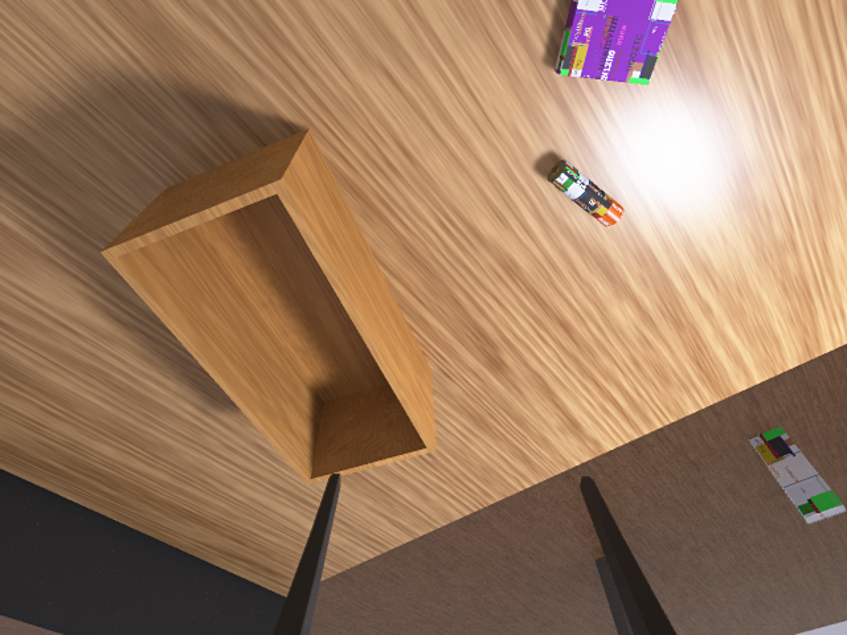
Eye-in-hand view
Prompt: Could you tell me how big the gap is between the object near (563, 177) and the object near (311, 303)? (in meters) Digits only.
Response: 0.165

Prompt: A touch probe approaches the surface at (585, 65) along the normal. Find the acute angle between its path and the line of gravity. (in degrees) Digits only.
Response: 0

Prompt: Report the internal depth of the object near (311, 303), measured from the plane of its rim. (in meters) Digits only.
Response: 0.101

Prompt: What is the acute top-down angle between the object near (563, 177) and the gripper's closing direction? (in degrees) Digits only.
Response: 36

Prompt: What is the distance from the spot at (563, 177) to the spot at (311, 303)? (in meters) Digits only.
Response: 0.254

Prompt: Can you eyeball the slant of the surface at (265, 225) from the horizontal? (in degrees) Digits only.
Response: 0

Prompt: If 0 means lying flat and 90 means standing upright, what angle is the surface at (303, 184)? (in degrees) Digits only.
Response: 90

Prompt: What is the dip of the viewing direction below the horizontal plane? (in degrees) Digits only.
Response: 53

